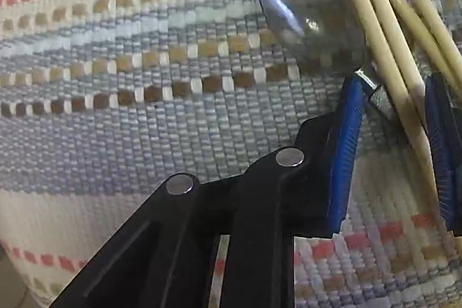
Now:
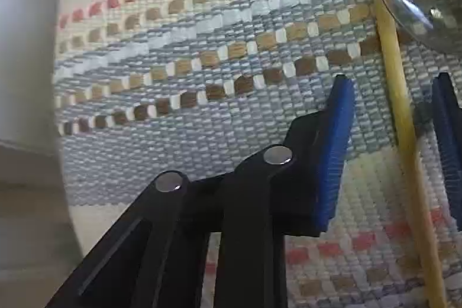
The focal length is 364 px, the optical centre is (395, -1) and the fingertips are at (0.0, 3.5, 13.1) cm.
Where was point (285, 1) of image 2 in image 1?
[201, 17]
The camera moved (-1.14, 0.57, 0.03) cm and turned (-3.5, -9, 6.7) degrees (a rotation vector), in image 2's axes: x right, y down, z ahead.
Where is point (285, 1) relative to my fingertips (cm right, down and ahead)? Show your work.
Same point in image 1: (201, 17)
Lens distortion: too large to triangulate
Estimated depth ≈ 13.9 cm
Right of the camera ≈ -4.4 cm
Down from the camera ≈ 0.1 cm
From the fingertips = (right, down, depth) − fingertips = (-4.4, 0.1, 13.9) − (0.0, 3.5, 13.1) = (-4.4, -3.4, 0.8) cm
Between the fingers? no
